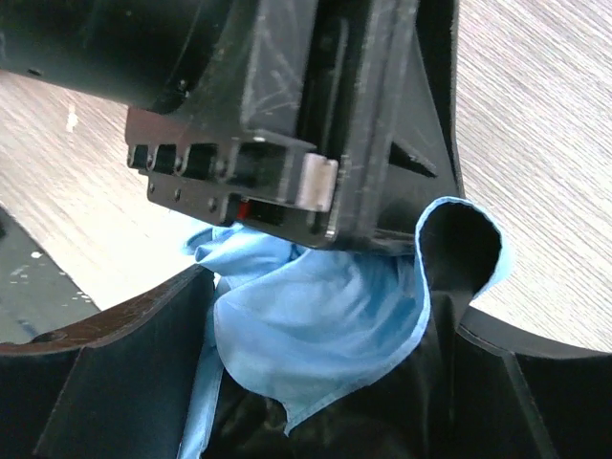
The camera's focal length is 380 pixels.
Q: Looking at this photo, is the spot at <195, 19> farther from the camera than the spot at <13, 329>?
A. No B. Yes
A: A. No
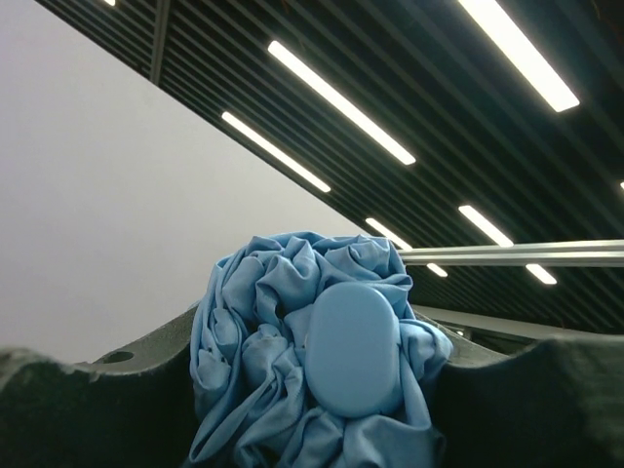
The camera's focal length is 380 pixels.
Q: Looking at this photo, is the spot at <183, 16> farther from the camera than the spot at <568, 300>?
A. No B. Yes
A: A. No
